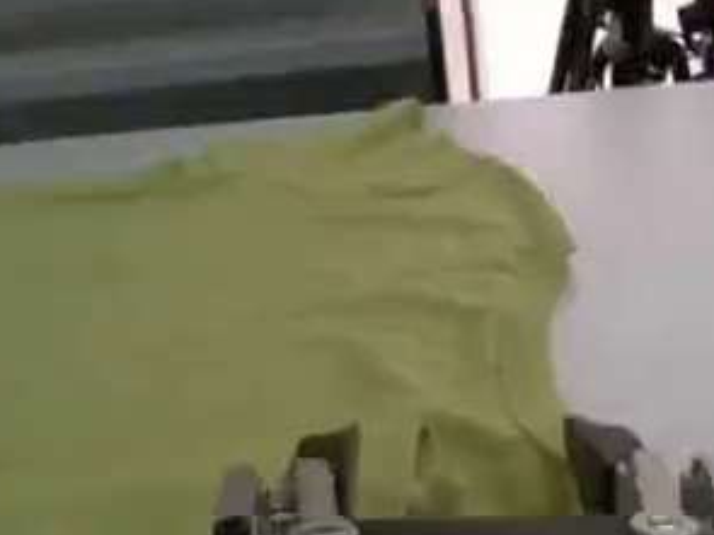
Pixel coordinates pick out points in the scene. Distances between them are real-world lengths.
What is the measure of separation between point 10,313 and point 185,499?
182 mm

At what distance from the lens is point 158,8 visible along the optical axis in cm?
134.8

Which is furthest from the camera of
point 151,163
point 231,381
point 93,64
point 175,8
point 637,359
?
point 175,8

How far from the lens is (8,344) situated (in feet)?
1.237

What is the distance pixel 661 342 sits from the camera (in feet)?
0.968

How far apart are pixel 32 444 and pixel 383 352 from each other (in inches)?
5.29

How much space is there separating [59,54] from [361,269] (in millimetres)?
978

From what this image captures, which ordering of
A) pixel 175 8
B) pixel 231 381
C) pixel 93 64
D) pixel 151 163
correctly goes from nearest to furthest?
pixel 231 381
pixel 151 163
pixel 93 64
pixel 175 8

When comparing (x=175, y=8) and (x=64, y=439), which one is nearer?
(x=64, y=439)

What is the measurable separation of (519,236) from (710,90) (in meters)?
0.229

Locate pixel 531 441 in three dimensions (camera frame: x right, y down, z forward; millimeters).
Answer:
(57, 56, 255)

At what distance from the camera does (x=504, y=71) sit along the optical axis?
140.5cm

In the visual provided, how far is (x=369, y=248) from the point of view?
400 millimetres

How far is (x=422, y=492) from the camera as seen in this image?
24.8cm

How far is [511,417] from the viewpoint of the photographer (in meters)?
0.269

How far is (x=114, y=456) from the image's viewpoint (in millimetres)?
296

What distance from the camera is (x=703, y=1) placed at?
40.58 inches

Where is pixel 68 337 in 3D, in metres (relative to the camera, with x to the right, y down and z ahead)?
(-0.127, 0.031, 0.374)

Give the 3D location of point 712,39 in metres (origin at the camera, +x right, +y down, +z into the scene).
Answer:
(0.488, -0.312, 1.053)

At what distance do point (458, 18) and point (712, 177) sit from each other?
0.982 meters

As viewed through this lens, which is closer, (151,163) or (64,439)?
(64,439)

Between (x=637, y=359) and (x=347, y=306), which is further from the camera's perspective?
(x=347, y=306)

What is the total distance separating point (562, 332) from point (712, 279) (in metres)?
0.073
